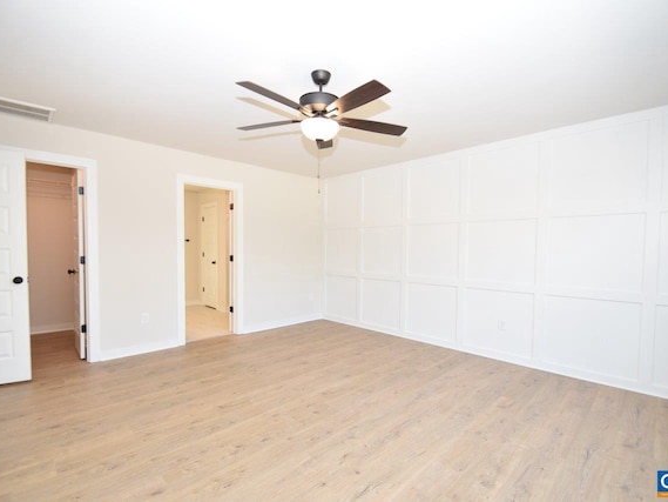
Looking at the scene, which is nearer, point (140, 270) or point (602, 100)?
point (602, 100)

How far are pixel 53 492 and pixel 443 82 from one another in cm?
354

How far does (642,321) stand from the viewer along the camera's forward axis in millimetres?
2914

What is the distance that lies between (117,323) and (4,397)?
3.78 feet

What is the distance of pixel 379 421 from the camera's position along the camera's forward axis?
2.55m

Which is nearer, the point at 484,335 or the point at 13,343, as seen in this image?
the point at 13,343

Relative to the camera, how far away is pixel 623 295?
118 inches

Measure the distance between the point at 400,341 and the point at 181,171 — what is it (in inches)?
148

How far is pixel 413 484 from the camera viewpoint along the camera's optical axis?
1877 mm

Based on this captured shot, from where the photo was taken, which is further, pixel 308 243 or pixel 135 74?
pixel 308 243

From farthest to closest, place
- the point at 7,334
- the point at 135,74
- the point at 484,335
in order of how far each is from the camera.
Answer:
the point at 484,335
the point at 7,334
the point at 135,74

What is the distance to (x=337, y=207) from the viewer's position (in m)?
5.83

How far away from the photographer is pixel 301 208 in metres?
5.80

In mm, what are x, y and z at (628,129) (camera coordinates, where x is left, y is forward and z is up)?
(-2742, 2966, 1123)

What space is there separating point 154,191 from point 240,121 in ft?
5.50

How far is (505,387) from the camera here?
3119 millimetres

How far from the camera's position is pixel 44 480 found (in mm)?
1953

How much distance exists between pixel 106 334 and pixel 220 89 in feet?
10.1

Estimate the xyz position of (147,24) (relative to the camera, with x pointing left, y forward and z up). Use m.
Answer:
(1.05, 1.91, 1.28)

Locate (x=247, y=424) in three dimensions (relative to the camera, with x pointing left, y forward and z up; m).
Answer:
(0.65, 2.52, -1.31)

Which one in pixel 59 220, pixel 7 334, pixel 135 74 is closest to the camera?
pixel 135 74

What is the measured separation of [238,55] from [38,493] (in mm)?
2782

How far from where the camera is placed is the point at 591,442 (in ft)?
7.31
